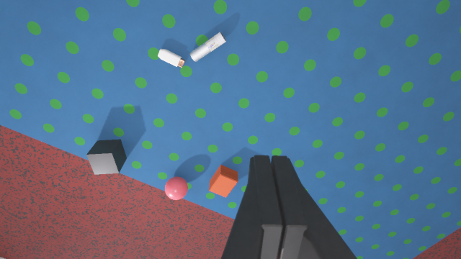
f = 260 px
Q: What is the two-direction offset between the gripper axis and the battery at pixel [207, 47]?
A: 5.2 centimeters left, then 0.8 centimeters up
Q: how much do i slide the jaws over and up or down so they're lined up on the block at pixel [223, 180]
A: 3.4 centimeters left, then 21.1 centimeters down
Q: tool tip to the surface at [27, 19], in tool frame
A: 28.3 centimeters left, then 4.0 centimeters up, then 25.5 centimeters forward
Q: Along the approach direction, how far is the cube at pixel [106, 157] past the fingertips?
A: 21.9 centimeters
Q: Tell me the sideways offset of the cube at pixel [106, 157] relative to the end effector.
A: 21.1 centimeters left
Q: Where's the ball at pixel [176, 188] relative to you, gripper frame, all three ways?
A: 11.4 centimeters left, then 22.0 centimeters down, then 22.7 centimeters forward
